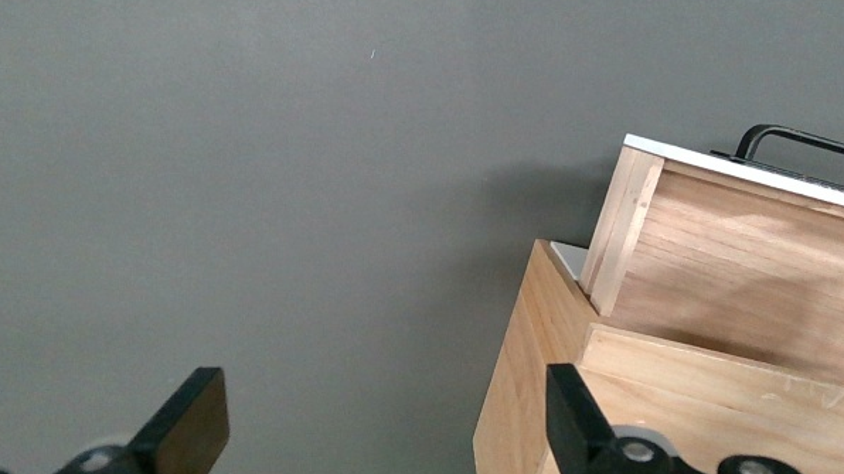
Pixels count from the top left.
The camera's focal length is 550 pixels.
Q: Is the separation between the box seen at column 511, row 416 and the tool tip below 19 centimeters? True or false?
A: False.
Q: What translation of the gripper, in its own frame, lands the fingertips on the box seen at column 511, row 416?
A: Right by 9.2 centimeters; down by 17.6 centimeters; forward by 33.4 centimeters.
